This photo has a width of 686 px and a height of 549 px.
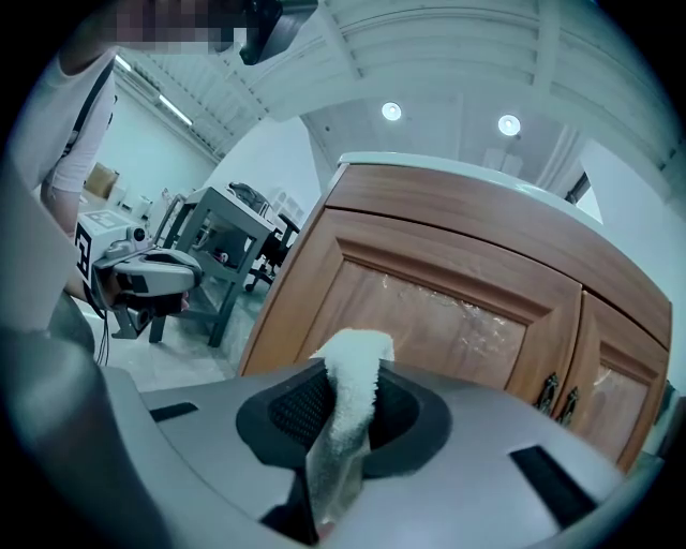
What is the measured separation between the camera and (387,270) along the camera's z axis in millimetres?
144

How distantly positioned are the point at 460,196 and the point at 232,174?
3603 mm

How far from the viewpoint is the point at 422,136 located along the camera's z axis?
434.8cm

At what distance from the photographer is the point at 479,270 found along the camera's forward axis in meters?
0.108

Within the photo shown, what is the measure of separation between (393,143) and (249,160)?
212.38 inches

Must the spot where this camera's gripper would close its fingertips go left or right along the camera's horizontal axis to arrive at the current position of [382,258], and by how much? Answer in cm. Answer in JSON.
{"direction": "right", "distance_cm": 4.0}

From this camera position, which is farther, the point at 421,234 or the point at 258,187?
the point at 258,187

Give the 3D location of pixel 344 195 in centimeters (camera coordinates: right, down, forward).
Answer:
(-0.2, -9.5, 18.6)

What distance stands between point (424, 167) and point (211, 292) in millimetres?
1522

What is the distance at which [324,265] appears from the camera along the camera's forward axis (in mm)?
169

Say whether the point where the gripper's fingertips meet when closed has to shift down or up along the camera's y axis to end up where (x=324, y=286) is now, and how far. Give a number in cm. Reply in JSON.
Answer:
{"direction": "up", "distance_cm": 4.0}

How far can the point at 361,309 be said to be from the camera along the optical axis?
0.472 feet

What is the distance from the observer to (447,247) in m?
0.124

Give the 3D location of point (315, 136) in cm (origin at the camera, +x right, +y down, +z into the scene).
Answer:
(-141.4, -641.4, 620.2)

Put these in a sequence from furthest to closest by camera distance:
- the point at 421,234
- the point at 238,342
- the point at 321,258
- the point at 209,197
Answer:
the point at 238,342 > the point at 209,197 > the point at 321,258 > the point at 421,234

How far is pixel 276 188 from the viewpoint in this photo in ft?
12.301

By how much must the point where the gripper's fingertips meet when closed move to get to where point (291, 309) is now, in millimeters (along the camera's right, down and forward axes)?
(-53, -14, 63)

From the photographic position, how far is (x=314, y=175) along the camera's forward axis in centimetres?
475.8

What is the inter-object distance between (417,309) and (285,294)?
13.8 cm

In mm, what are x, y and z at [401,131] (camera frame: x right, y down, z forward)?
(1977, -5068, 4506)

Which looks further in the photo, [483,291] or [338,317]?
[338,317]

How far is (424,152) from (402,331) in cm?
733.1

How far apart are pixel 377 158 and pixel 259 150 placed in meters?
3.965

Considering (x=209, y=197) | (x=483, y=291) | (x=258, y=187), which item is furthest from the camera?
(x=258, y=187)

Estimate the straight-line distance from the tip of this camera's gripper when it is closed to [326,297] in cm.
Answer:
6.1

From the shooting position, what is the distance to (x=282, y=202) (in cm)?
395.4
